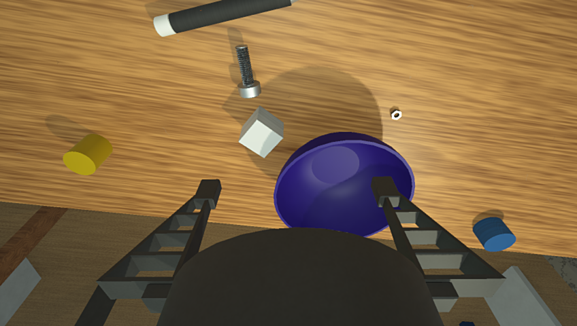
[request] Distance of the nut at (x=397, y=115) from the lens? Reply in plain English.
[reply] Approximately 30.1 centimetres.
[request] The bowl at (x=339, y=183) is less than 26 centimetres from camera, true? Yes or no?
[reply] No.
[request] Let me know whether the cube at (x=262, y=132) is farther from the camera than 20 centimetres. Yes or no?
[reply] Yes.
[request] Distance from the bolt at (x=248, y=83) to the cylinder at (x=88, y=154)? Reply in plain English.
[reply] approx 19.3 centimetres
